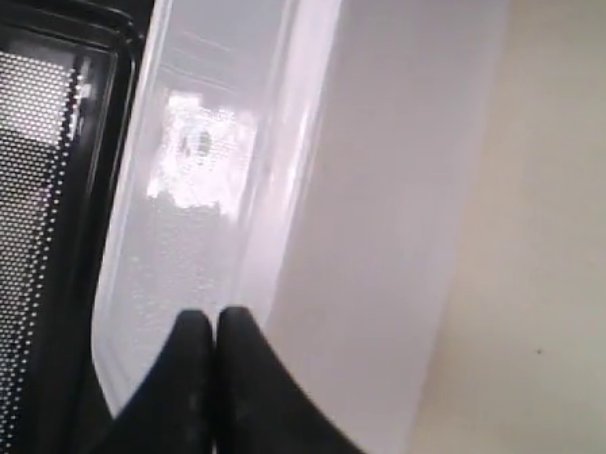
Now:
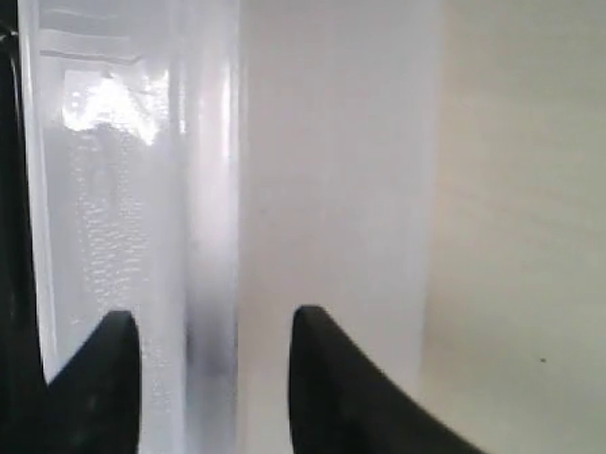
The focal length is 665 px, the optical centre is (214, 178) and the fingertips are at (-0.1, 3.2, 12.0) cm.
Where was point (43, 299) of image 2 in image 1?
[106, 271]
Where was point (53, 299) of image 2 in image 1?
[116, 269]
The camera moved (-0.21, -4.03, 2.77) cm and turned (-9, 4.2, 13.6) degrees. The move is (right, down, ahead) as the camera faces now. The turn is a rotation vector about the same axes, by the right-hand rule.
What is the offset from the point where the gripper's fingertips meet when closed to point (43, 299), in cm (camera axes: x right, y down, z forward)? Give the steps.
Same point in image 1: (106, 271)
Lens distortion: small
Without the rotation = (106, 271) rotated by (9, -4.2, -13.6) degrees = (70, 196)
Parallax in y = 196 − 299 = -103 px
Pixels from centre = 196 − 178 = 18 px
Depth = (focal length × move down − pixels from centre × move ahead) / parallax = (665 × (-4.03) − 18 × 2.77) / (-103) = (-2679.95 − 49.86) / (-103) = -2729.81 / (-103) = 26.5 cm
Right of the camera = (x − centre x) × depth / focal length = (43 − 214) × 26.5 / 665 = -6.8 cm
Down from the camera = (y − centre y) × depth / focal length = (299 − 178) × 26.5 / 665 = 4.8 cm
Offset = (right, down, depth) − fingertips = (-6.8, 4.8, 26.5) − (-0.1, 3.2, 12.0) = (-6.7, 1.6, 14.5) cm
Would the fingertips close on that exact spot? no
